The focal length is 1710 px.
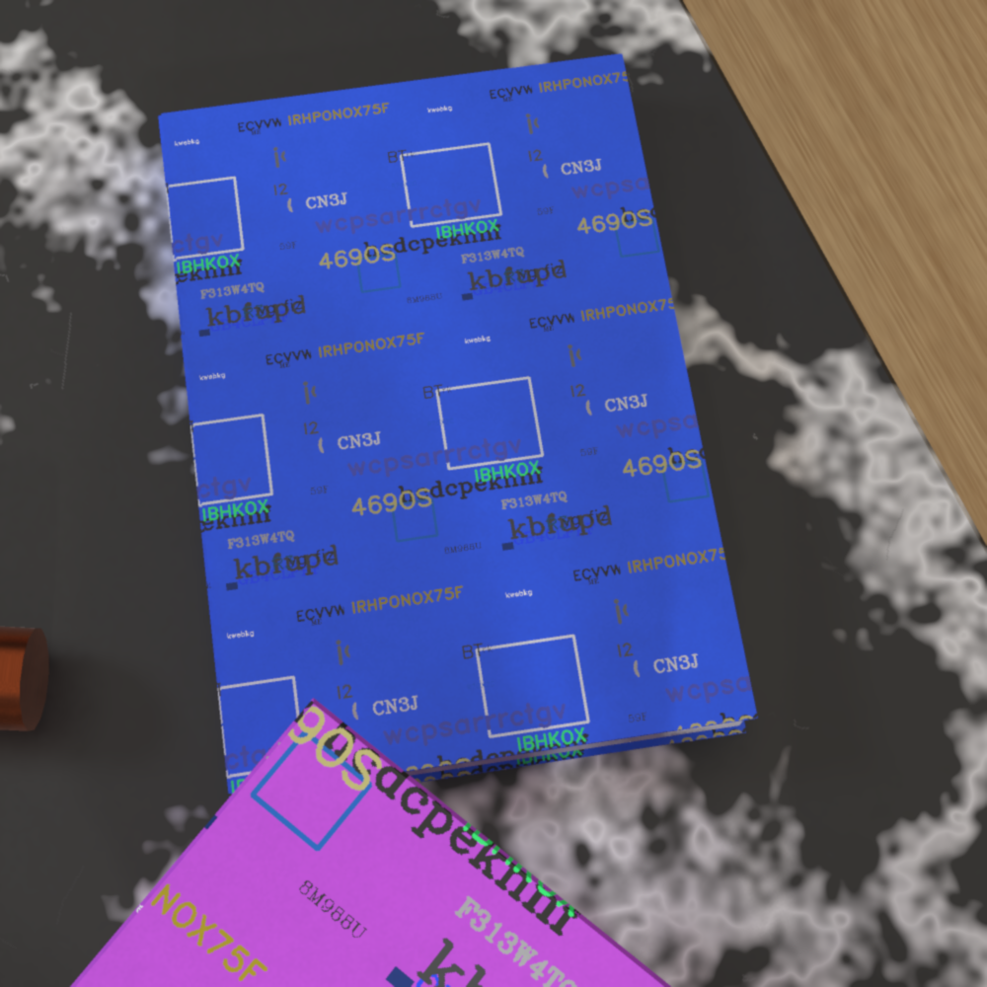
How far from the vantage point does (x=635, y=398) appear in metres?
0.461

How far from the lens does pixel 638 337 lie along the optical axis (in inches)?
18.38

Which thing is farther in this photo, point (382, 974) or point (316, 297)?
point (316, 297)

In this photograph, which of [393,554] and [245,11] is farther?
[245,11]

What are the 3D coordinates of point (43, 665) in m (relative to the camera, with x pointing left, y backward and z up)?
(0.119, -0.452, -0.045)

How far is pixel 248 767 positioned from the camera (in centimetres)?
42.9

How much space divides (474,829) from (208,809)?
0.633ft

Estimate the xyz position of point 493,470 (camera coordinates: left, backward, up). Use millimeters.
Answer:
(0, -455, 6)

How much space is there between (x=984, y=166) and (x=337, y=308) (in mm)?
889

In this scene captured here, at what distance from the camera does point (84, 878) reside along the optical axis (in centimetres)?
44.0

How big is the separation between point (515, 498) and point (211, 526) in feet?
0.263

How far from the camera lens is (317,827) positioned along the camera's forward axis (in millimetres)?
269

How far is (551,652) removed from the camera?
17.28 inches

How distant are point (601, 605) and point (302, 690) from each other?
0.080 m

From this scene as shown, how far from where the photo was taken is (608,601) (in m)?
0.443

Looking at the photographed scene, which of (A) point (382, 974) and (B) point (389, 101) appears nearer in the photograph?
(A) point (382, 974)

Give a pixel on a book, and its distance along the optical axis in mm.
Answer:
(446, 424), 459 mm

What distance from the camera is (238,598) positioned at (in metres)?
0.443
